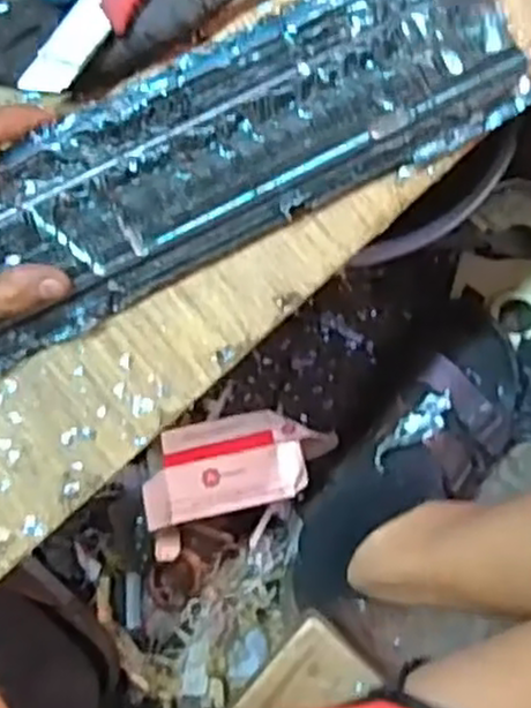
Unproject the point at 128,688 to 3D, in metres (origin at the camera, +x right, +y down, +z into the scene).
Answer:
(-0.113, 0.269, 0.750)

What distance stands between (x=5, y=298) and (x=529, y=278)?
459mm

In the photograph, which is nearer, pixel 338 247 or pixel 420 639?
pixel 338 247

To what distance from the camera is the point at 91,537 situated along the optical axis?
0.724 meters

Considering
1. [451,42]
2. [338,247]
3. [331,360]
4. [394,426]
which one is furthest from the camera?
[331,360]

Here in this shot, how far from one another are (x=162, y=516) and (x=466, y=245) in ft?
1.055

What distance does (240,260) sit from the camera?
39.9cm

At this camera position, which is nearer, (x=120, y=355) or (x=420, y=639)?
(x=120, y=355)

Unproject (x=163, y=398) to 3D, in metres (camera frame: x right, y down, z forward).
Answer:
(-0.048, 0.019, 0.403)

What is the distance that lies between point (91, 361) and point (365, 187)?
0.506ft

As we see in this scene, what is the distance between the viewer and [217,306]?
39.8cm

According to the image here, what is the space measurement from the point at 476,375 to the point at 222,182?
38.3cm

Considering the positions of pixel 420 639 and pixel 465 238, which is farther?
pixel 420 639

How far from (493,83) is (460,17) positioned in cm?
3.4

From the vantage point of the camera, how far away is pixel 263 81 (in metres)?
0.367

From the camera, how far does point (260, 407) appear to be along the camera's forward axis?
0.734 m

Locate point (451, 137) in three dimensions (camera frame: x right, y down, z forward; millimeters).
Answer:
(87, -101, 381)

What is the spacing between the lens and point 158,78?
1.218 ft

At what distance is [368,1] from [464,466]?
0.415 metres

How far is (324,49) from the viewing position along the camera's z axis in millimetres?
365

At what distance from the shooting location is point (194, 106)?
0.368 m

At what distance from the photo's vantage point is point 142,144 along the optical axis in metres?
0.371

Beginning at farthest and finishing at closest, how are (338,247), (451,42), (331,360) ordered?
(331,360) → (338,247) → (451,42)
